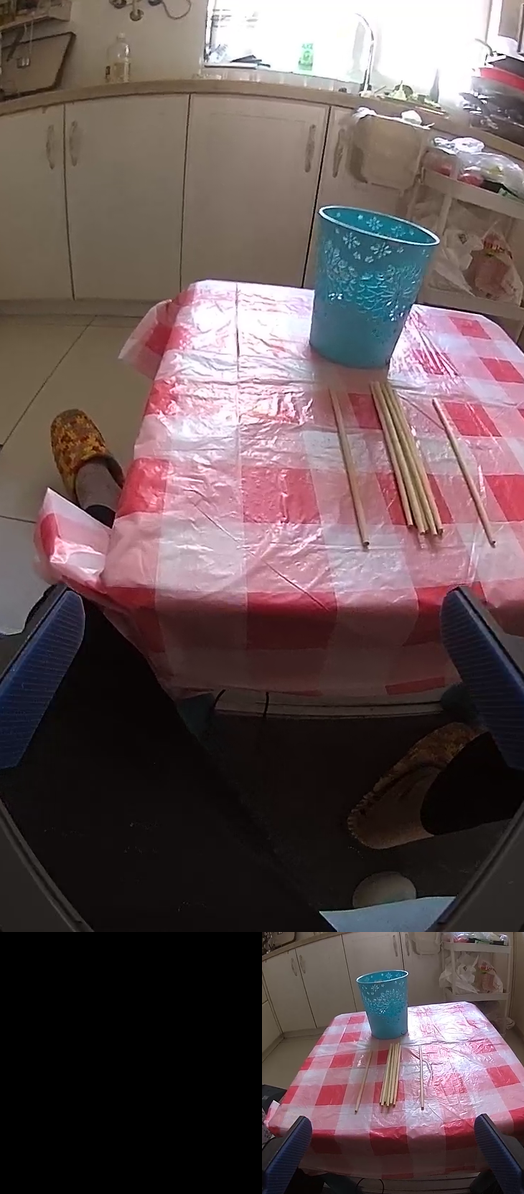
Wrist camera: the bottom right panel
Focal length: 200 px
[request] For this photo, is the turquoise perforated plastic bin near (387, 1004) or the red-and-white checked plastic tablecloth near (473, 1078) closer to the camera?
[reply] Should be the red-and-white checked plastic tablecloth.
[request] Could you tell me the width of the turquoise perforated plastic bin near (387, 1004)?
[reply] 109 mm or so.
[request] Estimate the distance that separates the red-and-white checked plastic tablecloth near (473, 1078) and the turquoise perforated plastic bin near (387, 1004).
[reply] roughly 259 mm
